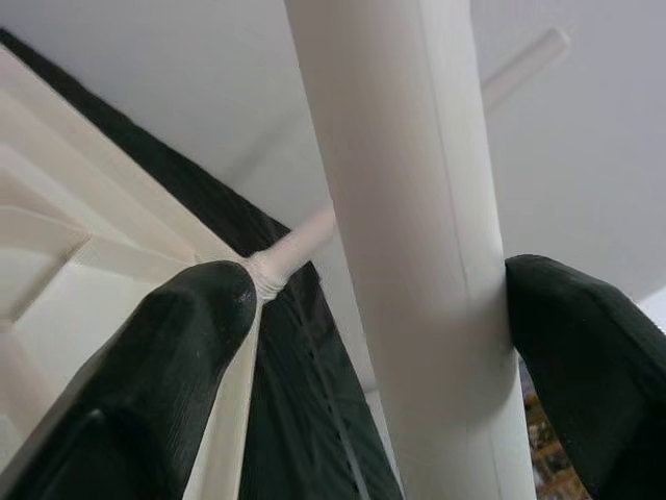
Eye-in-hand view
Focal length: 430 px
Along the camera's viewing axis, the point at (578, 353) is 7.0 cm out.
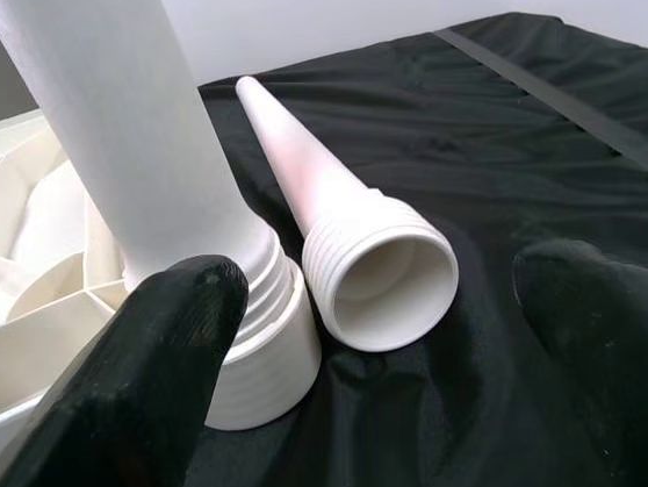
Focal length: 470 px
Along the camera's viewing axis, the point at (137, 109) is 11.5 cm out.
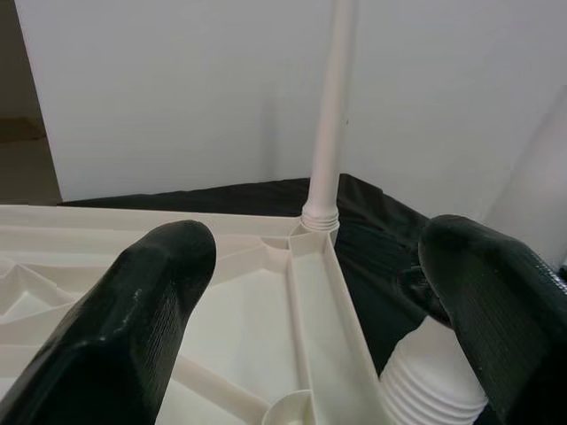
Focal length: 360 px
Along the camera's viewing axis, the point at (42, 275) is 31.6 cm out.
